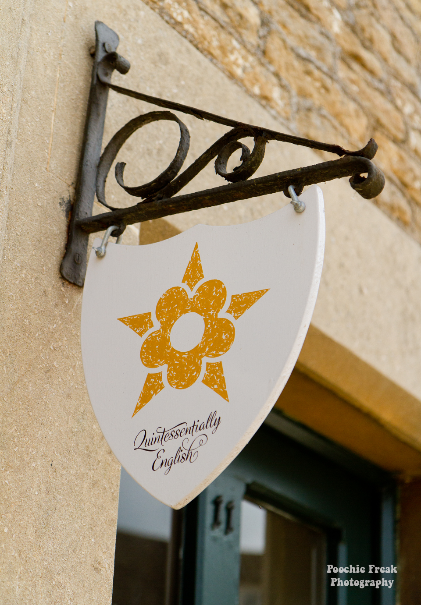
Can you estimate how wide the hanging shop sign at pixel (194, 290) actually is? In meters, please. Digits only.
0.42
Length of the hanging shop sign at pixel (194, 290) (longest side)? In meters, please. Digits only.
0.66
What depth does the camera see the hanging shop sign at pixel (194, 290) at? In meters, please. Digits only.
1.77
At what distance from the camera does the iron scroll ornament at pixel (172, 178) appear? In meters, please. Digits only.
1.97
